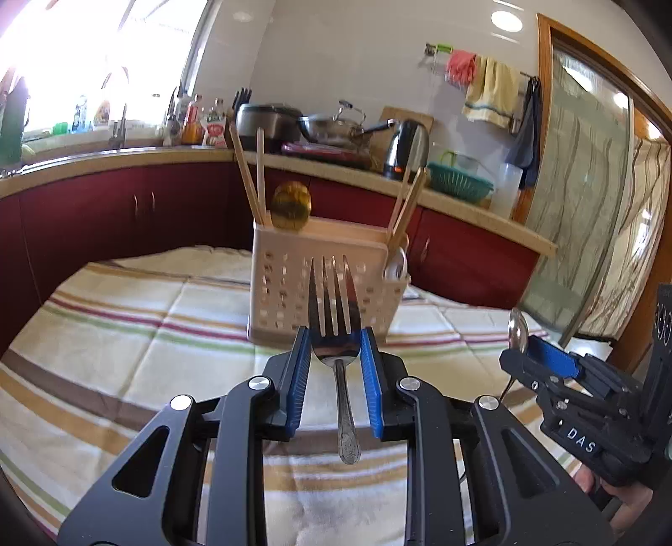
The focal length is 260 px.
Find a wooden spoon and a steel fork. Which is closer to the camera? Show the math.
Wooden spoon: at (291, 206), depth ≈ 22.8 cm
Steel fork: at (336, 332), depth ≈ 12.3 cm
Compare the depths: 12.3 < 22.8
Closer: steel fork
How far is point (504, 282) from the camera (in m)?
0.642
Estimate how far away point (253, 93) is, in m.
1.351
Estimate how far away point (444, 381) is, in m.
0.294
